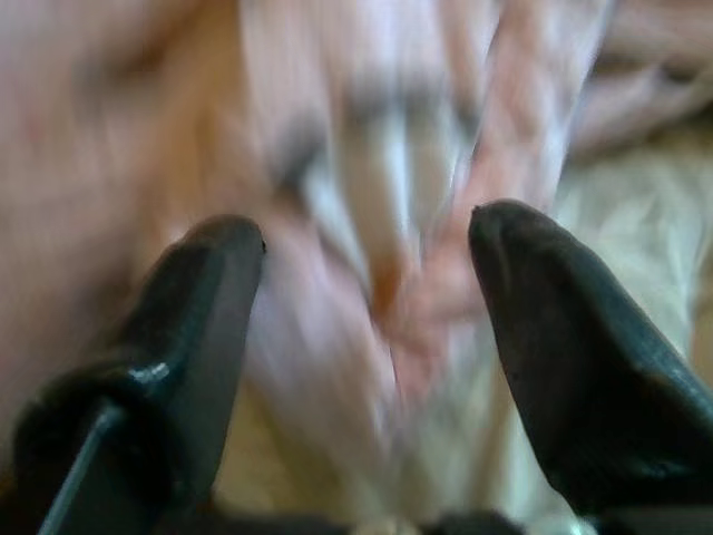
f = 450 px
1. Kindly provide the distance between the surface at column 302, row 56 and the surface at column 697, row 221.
About 21.8 cm.
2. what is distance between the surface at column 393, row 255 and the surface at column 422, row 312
About 2.0 cm.
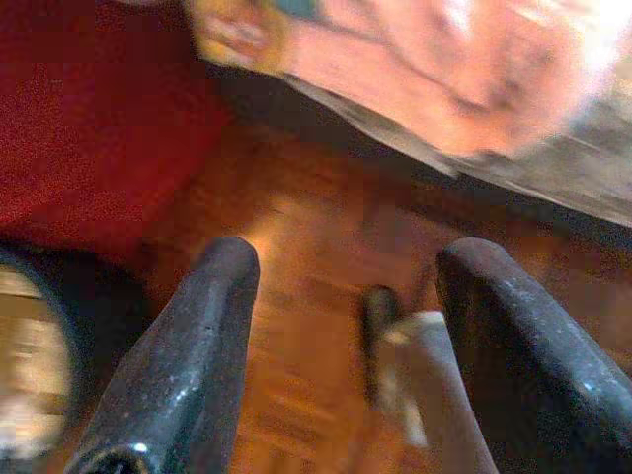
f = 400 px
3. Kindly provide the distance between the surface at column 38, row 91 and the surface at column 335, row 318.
About 48.5 cm.
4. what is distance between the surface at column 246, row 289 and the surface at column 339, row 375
About 60.0 cm.
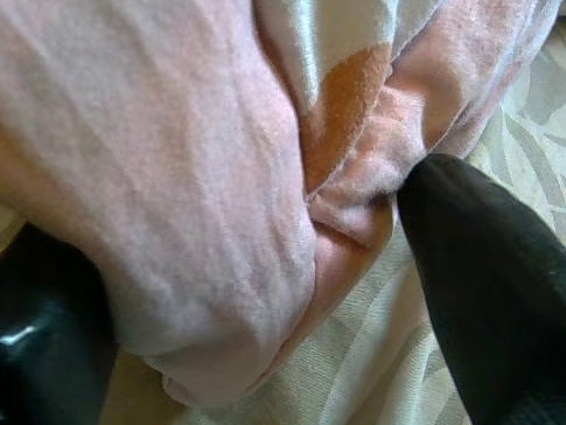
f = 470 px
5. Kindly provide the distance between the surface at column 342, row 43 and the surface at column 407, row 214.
About 3.9 cm.
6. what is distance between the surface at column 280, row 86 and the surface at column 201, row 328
About 3.7 cm.
